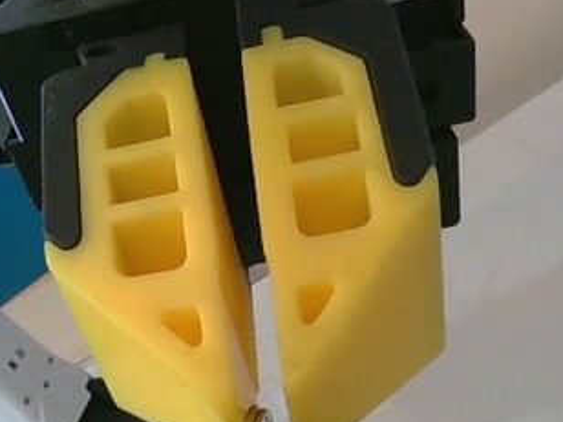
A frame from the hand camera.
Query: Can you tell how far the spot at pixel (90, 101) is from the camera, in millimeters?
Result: 120 mm
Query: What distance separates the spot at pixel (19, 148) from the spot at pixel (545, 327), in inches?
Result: 17.1 in
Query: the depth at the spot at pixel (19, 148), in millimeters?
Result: 153 mm
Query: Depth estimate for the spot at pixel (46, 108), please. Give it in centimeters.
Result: 11.8 cm
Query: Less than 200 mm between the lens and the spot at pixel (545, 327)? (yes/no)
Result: no
